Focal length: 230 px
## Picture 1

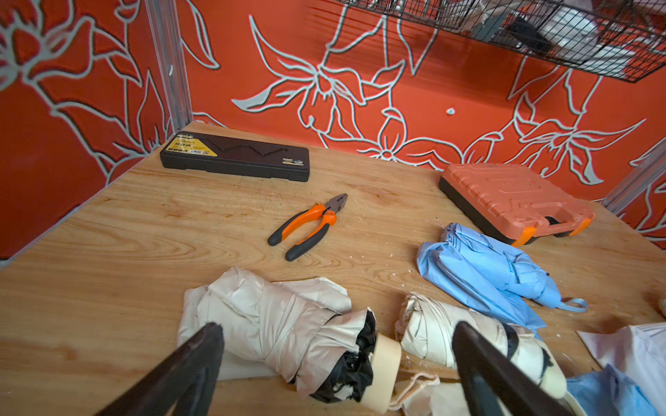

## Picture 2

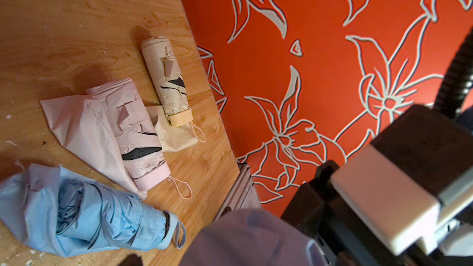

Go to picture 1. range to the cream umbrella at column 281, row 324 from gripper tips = 12.2 centimeters.
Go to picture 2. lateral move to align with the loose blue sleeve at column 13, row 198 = Left 20.1 centimeters.
